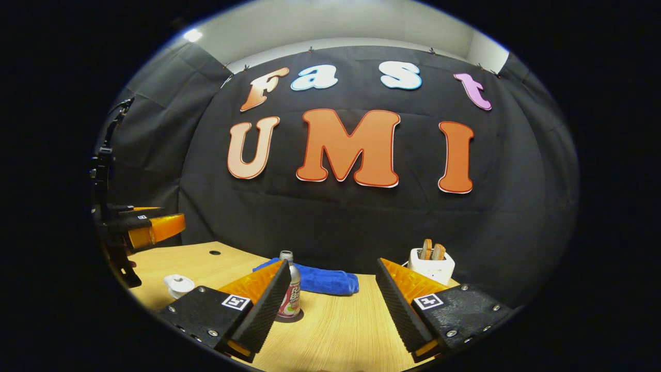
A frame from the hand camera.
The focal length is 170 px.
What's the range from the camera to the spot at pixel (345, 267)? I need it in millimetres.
566mm.
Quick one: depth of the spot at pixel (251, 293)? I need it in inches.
3.2in.
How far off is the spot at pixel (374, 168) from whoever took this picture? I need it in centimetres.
54.2cm.
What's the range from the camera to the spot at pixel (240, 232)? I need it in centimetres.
64.9cm.
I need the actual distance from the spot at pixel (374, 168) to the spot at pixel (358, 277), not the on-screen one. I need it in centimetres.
45.7cm.
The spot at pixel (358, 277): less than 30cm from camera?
No.
